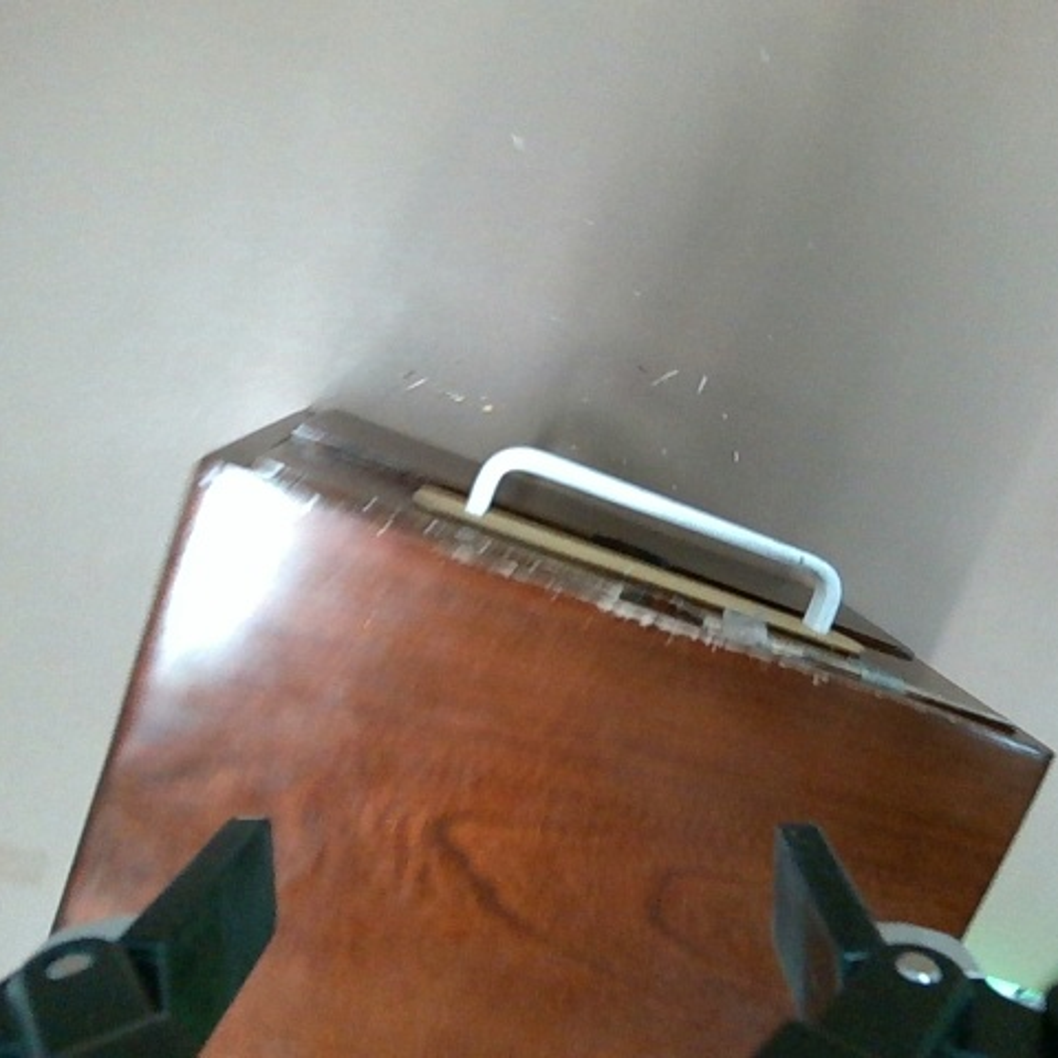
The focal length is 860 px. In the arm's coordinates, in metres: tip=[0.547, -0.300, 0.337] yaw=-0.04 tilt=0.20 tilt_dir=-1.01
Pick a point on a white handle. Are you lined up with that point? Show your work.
White handle: pixel (514, 461)
Spot straight below the gripper: (492, 619)
Offset right in the image: about 0.013 m
Offset up in the image: about 0.047 m
Image right, in the arm's axes = (cos(yaw), sin(yaw)) = (cos(-0.04), sin(-0.04)) = (0.999, -0.040)
Image up, in the arm's axes = (-sin(yaw), cos(yaw)) = (0.040, 0.999)
Move = offset right * image right + offset up * image up = 0.013 * (0.999, -0.040) + 0.047 * (0.040, 0.999) = (0.015, 0.046) m
Target = tip + move = (0.547, -0.300) + (0.015, 0.046) = (0.562, -0.254) m
Distance to move = sqrt(0.015^2 + 0.046^2) = 0.048 m
Lined up (within 0.02 m)? 0.048 >= 0.02, so no
